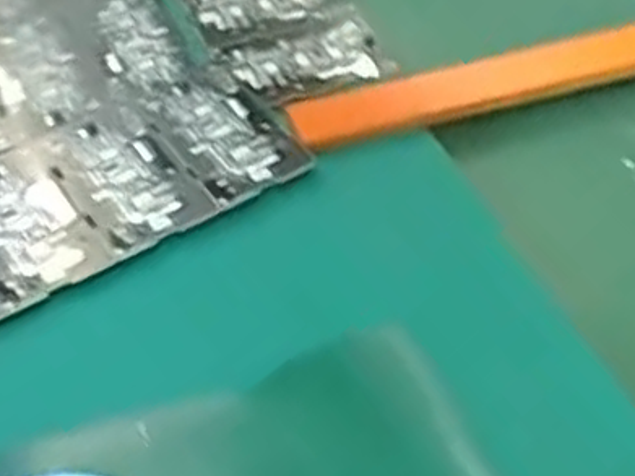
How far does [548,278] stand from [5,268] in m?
0.26

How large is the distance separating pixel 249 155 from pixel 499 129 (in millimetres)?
137

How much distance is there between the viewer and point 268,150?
21.21 inches

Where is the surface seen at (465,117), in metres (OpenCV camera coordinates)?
(0.079, -0.065, 0.572)

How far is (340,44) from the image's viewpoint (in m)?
0.60

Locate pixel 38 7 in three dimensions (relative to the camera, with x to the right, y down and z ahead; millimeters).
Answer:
(-172, -142, 632)

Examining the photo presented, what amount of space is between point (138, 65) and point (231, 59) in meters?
0.05

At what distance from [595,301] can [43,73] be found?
12.67 inches

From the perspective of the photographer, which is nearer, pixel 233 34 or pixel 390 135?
pixel 390 135

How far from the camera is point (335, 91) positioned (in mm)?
568

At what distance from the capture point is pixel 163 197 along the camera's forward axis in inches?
20.44

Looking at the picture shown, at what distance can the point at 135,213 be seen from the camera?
514 mm

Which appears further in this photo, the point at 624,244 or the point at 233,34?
the point at 233,34

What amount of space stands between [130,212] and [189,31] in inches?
5.61

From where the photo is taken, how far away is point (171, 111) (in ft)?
1.84

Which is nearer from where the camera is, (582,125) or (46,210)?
(46,210)

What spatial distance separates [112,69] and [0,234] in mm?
131

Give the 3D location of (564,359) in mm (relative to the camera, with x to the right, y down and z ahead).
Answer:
(111, 54, 497)

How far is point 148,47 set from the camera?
1.979 feet

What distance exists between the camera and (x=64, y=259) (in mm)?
495

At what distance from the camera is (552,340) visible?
0.50m
